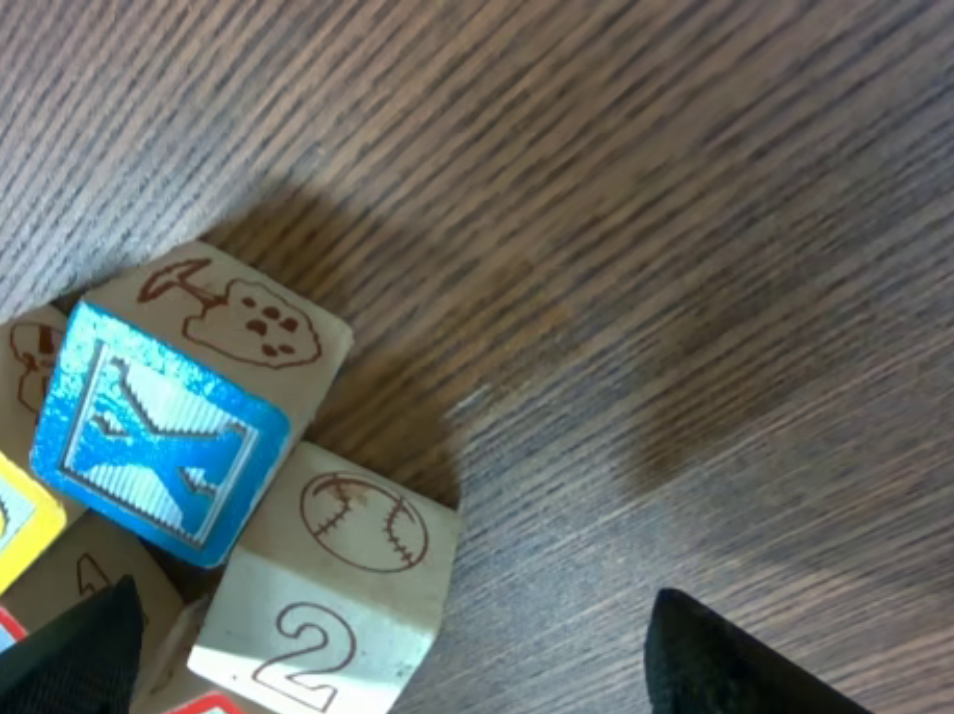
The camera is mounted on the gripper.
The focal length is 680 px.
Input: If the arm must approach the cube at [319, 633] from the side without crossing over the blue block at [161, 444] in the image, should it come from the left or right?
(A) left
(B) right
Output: B
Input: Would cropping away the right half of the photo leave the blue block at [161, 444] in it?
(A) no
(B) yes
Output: B
